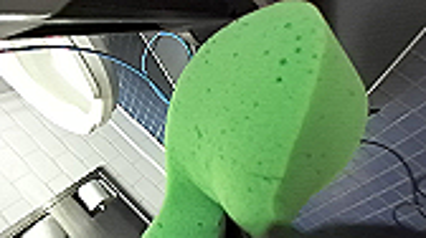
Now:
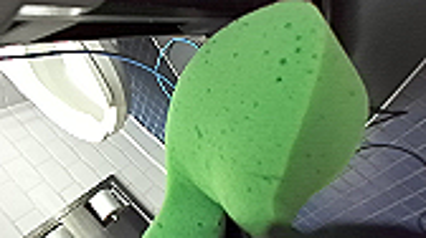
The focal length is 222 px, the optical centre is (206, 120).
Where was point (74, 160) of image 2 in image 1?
[62, 151]
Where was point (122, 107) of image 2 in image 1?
[109, 100]
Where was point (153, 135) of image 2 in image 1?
[143, 127]
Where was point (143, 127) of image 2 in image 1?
[132, 119]
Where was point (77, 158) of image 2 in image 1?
[64, 148]
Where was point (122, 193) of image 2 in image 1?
[110, 183]
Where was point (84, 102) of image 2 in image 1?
[71, 93]
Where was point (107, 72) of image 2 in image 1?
[94, 66]
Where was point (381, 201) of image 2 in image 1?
[359, 194]
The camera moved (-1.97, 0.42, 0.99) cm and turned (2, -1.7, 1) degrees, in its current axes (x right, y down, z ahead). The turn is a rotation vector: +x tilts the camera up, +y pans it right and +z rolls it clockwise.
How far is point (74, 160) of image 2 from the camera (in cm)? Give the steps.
Same point in image 1: (62, 151)
Lens distortion: small
Corrected for the turn = (62, 151) rotated by (-2, 1.7, -1) degrees = (71, 161)
Disparity in x = 71 - 74 = -3 px, too small to triangulate
Depth: about 99.7 cm
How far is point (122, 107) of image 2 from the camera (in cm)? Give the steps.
Same point in image 1: (109, 100)
Lens distortion: small
Corrected for the turn = (109, 100) rotated by (-2, 1.7, -1) degrees = (117, 110)
Disparity in x = 117 - 122 = -5 px, too small to triangulate
Depth: about 60.4 cm
